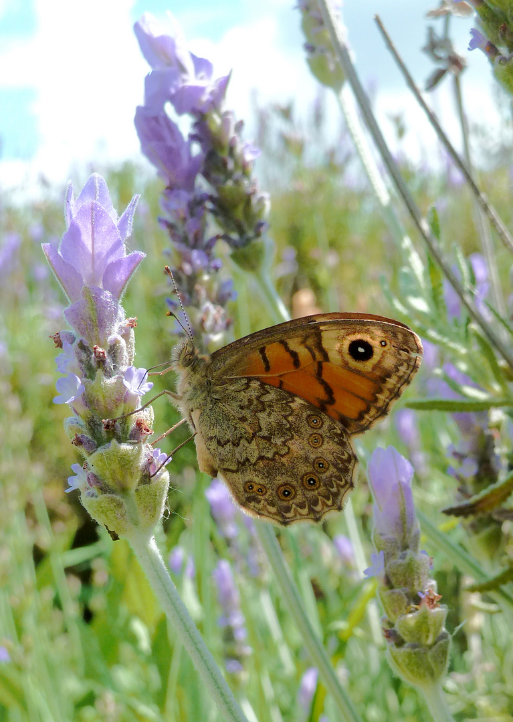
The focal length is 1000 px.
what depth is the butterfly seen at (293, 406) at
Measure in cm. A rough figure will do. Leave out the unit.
14
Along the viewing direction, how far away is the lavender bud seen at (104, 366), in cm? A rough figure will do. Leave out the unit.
10
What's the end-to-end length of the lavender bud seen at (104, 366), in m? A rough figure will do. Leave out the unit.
0.04
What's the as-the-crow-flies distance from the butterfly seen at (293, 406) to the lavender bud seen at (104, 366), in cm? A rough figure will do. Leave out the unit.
4
